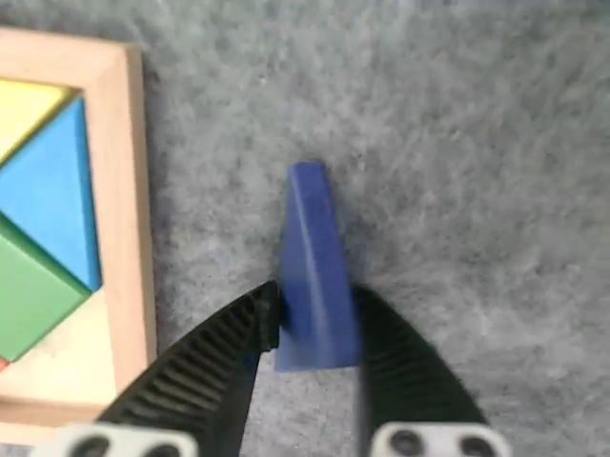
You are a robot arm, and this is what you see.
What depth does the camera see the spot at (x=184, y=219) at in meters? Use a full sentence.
From where the picture was taken, the spot at (x=184, y=219) is about 0.115m away.
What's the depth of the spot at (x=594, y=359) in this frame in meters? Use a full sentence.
The distance from the camera to the spot at (x=594, y=359) is 0.129m.
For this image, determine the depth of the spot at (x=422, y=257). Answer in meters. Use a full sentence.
Relative to the camera, the spot at (x=422, y=257) sits at a depth of 0.117m.
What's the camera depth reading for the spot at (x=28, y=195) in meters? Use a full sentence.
The estimated depth of the spot at (x=28, y=195) from the camera is 0.107m.
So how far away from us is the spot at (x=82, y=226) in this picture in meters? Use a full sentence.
The z-distance from the camera to the spot at (x=82, y=226) is 0.111m.
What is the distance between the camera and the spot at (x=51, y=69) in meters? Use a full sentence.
By my estimate, the spot at (x=51, y=69) is 0.092m from the camera.
